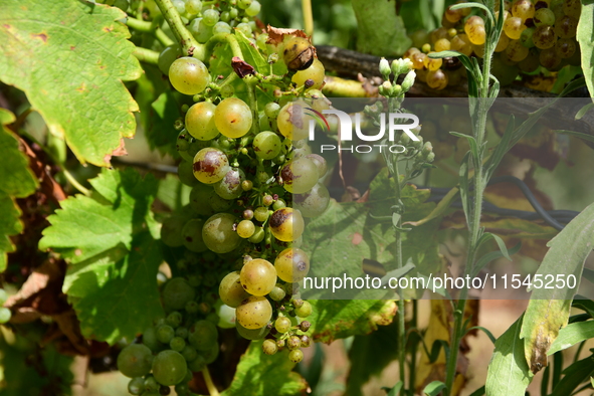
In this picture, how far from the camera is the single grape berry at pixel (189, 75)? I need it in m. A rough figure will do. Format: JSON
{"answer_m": 0.28}

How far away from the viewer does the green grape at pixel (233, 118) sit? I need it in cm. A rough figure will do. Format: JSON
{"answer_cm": 28}

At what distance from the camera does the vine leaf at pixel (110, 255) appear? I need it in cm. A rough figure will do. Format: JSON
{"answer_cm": 36}

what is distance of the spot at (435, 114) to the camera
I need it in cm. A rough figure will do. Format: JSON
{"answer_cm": 38}

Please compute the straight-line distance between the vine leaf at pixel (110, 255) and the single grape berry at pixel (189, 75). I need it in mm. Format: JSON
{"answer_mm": 109}

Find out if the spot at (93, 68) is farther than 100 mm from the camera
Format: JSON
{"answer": true}

